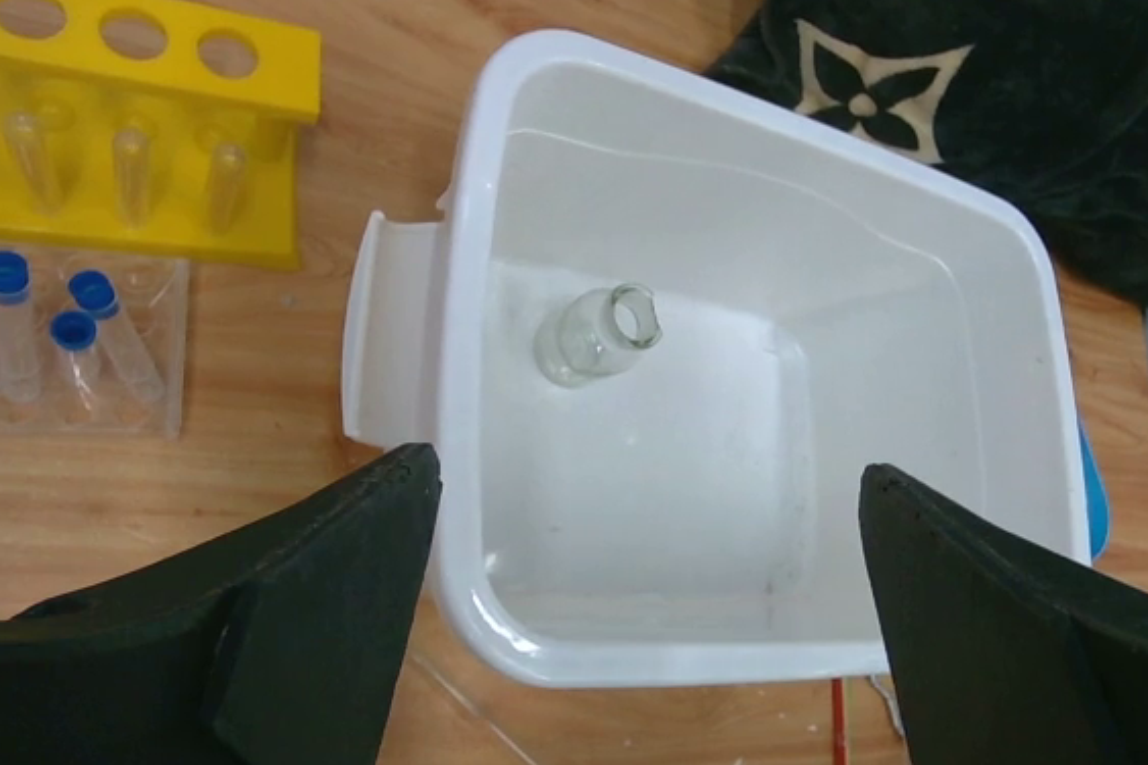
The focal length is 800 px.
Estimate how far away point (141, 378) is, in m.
0.330
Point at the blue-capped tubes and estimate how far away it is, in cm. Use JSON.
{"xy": [66, 337], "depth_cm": 27.6}
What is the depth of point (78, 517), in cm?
33.0
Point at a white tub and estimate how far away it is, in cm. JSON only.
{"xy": [963, 219], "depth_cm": 41.7}
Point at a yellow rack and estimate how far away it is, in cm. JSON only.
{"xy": [170, 66], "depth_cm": 30.2}
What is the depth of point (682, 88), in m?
0.320
